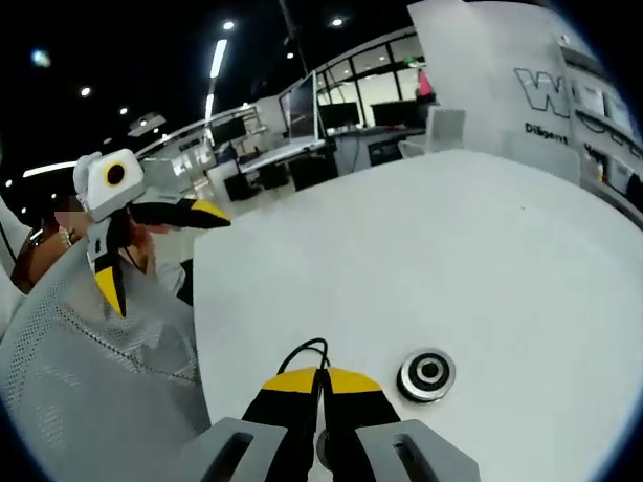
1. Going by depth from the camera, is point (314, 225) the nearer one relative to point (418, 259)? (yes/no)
no
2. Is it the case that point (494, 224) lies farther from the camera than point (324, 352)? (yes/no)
yes
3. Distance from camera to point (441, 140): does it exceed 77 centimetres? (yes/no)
yes
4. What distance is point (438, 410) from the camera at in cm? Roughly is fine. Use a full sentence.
The distance between the camera and point (438, 410) comes out to 11 centimetres.
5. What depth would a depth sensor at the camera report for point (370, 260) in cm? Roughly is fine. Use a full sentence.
Relative to the camera, point (370, 260) sits at a depth of 28 centimetres.
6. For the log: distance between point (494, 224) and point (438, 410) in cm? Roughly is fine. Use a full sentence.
The actual distance between point (494, 224) and point (438, 410) is close to 31 centimetres.
